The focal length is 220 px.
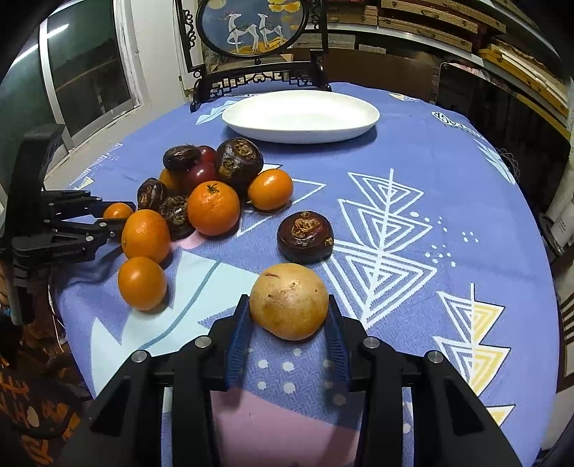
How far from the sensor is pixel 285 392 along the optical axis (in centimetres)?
9.9

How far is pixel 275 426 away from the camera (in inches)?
3.35

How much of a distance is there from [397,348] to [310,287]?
69 millimetres

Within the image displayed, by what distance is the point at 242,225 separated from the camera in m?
0.187

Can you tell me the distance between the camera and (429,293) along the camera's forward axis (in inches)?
5.21

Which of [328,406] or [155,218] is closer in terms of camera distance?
[328,406]

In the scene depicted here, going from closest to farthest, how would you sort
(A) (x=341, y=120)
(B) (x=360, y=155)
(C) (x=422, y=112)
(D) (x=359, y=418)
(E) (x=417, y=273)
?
(D) (x=359, y=418)
(E) (x=417, y=273)
(B) (x=360, y=155)
(A) (x=341, y=120)
(C) (x=422, y=112)

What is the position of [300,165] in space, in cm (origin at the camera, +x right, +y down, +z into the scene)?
(1.4, -9.1, 24.3)

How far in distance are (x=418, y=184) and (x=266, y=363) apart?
23.3 centimetres

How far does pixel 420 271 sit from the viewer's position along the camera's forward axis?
14.5 cm

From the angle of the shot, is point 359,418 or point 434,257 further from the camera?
point 434,257

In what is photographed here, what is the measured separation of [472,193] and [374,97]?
0.422m

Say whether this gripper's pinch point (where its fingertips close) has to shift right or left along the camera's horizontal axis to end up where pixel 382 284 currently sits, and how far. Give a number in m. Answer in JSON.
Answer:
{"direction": "right", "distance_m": 0.063}

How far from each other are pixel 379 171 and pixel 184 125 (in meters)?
0.423

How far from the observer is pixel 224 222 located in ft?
0.544

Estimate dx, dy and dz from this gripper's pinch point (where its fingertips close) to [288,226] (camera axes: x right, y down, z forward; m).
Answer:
(-0.001, -0.049, 0.027)

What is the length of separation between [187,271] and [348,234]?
0.430 ft

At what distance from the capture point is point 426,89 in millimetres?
786

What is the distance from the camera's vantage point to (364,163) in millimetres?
242

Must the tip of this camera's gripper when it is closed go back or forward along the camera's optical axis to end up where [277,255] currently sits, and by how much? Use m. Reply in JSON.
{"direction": "forward", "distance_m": 0.035}

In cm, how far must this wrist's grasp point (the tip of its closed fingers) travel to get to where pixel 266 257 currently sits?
4.7

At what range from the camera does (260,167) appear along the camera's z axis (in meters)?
0.180

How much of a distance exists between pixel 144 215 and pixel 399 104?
587mm

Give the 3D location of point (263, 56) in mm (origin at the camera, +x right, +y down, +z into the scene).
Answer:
(-70, -524, 446)

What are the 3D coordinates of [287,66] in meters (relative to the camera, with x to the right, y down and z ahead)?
(-0.004, -0.506, 0.478)

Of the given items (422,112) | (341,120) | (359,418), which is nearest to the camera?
(359,418)

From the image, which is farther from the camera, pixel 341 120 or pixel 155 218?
pixel 341 120
